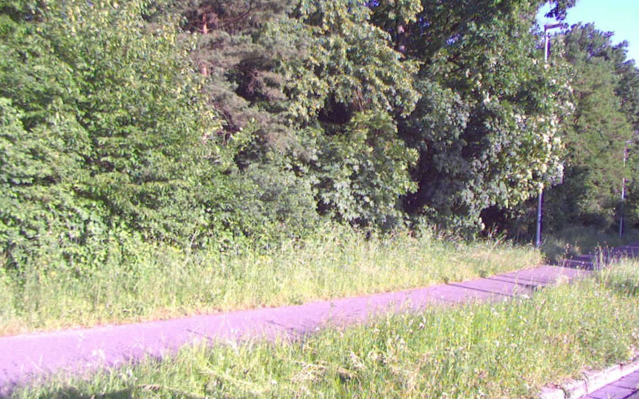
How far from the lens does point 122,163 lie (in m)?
9.15

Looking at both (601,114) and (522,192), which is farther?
(601,114)

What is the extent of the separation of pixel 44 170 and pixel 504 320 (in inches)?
248

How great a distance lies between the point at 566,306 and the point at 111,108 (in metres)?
7.44

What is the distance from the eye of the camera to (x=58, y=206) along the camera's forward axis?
8714 mm

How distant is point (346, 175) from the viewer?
14.5 metres

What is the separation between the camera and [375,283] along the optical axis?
11007 mm

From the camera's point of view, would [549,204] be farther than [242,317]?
Yes

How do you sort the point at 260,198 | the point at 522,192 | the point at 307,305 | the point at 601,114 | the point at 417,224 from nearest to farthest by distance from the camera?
the point at 307,305 < the point at 260,198 < the point at 417,224 < the point at 522,192 < the point at 601,114

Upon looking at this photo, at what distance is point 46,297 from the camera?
7.04 metres

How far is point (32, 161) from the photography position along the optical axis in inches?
308

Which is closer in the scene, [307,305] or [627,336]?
[627,336]

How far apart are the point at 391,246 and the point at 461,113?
5313 mm

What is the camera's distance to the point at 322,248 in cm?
1169

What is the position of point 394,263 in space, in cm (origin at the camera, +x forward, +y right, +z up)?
(1267, 164, -136)

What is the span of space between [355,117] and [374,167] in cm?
143

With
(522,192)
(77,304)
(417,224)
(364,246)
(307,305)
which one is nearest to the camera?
(77,304)

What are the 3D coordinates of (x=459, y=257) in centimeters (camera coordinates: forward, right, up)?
(1496, 363, -147)

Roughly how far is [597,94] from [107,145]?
147 ft

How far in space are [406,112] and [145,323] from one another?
10877mm

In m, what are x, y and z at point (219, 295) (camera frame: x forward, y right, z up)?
(8.40, -1.48, -1.37)

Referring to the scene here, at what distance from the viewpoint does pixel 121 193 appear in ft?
30.3

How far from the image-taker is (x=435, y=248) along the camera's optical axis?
575 inches
